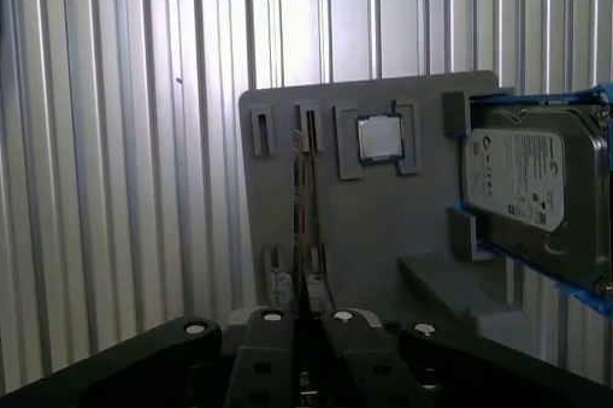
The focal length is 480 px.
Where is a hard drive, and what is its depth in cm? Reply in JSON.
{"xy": [548, 201], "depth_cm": 27.1}
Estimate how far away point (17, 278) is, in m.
0.385
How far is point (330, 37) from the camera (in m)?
0.372
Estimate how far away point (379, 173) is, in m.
0.373
